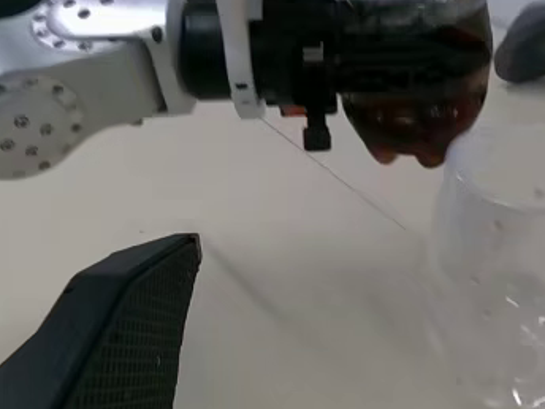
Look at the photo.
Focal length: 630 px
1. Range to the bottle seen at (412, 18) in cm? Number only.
26.0
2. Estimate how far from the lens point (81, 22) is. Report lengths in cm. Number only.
28.1
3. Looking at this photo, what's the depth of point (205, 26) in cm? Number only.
28.0
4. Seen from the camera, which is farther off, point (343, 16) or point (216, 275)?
point (216, 275)
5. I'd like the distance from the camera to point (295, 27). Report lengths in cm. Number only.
26.8
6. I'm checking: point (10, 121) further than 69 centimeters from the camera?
No
